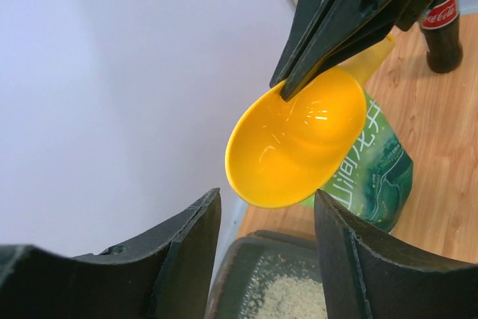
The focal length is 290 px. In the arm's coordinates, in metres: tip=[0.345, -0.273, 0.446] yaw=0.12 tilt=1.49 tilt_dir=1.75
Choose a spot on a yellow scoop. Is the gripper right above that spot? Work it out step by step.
Yellow scoop: at (292, 139)
Where the gripper would land: (266, 195)
Error right in the image ≈ 0.003 m
Error up in the image ≈ 0.050 m
Image right, in the arm's axes = (cos(yaw), sin(yaw)) = (cos(0.12), sin(0.12)) = (0.993, 0.120)
Image up, in the arm's axes = (-sin(yaw), cos(yaw)) = (-0.120, 0.993)
Move = error right × image right + error up × image up = 0.003 × (0.993, 0.120) + 0.050 × (-0.120, 0.993) = (-0.003, 0.050) m
New position = tip + move = (0.345, -0.273) + (-0.003, 0.050) = (0.342, -0.223) m
Distance to move = √((-0.003)² + 0.050²) = 0.050 m
Lined up (within 0.02 m)? 0.050 ≥ 0.02, so no
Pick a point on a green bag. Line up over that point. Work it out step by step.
Green bag: at (368, 185)
Where the gripper would land: (266, 195)
Error right in the image ≈ -0.021 m (as if seen from straight overhead; perspective puts the point's pixel right of the landing spot)
Error up in the image ≈ 0.141 m
Image right, in the arm's axes = (cos(yaw), sin(yaw)) = (cos(0.12), sin(0.12)) = (0.993, 0.120)
Image up, in the arm's axes = (-sin(yaw), cos(yaw)) = (-0.120, 0.993)
Move = error right × image right + error up × image up = -0.021 × (0.993, 0.120) + 0.141 × (-0.120, 0.993) = (-0.038, 0.137) m
New position = tip + move = (0.345, -0.273) + (-0.038, 0.137) = (0.307, -0.136) m
Distance to move = √((-0.038)² + 0.137²) = 0.142 m
Lined up to begin with (within 0.02 m)? 0.142 ≥ 0.02, so no
